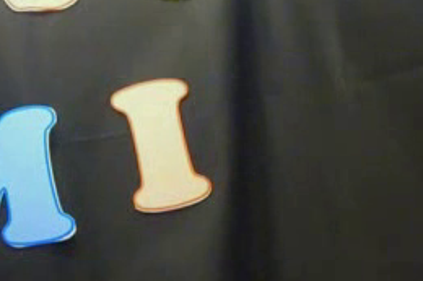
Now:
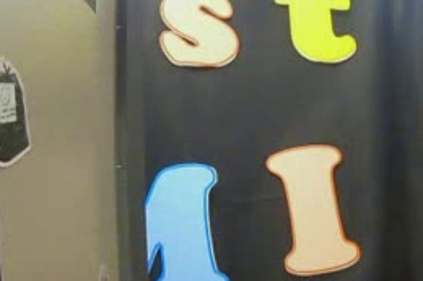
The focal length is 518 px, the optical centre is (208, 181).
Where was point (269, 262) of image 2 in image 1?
[116, 200]
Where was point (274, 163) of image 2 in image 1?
[117, 100]
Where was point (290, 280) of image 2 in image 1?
[140, 218]
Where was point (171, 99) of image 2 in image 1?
[12, 45]
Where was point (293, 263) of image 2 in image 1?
[142, 201]
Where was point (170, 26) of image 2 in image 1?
out of view
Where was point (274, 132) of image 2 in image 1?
[117, 70]
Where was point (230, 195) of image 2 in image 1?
[71, 135]
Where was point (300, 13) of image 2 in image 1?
out of view
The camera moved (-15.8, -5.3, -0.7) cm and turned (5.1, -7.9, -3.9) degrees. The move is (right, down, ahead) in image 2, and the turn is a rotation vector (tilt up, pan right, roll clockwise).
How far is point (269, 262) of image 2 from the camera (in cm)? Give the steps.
Same point in image 1: (116, 200)
Lens distortion: too large to triangulate
Estimated depth ≈ 94.9 cm
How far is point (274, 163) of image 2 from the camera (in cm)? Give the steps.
Same point in image 1: (117, 100)
Lens distortion: too large to triangulate
Estimated depth ≈ 99.5 cm
